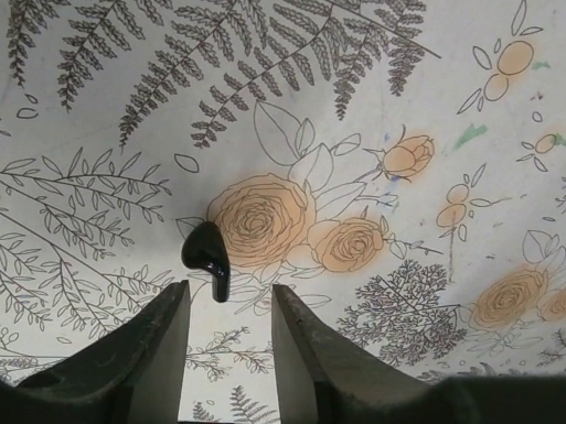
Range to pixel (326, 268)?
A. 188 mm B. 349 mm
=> A
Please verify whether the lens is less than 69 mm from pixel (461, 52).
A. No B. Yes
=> A
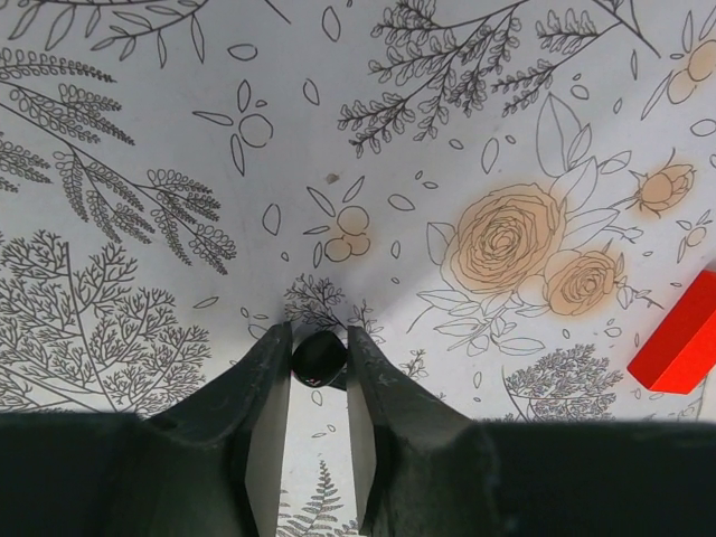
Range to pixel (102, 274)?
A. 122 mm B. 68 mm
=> A
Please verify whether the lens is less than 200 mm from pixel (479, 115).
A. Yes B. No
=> A
